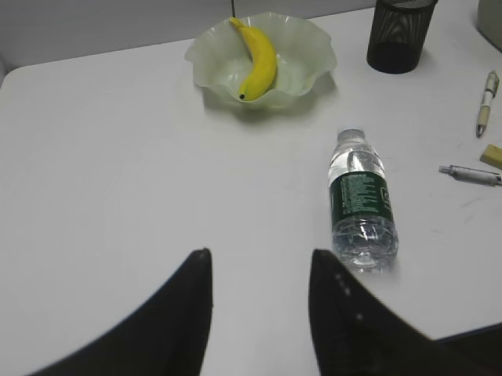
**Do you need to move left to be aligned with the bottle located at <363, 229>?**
No

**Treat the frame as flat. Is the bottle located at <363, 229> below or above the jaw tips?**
Above

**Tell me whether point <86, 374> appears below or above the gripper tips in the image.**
Below

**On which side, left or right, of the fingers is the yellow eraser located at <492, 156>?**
Right

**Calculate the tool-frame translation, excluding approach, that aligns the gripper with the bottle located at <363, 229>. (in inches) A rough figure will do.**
4 inches right and 4 inches down

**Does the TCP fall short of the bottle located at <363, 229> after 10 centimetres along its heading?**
Yes

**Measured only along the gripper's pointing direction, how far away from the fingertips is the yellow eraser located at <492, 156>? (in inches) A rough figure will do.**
Approx. 13 inches

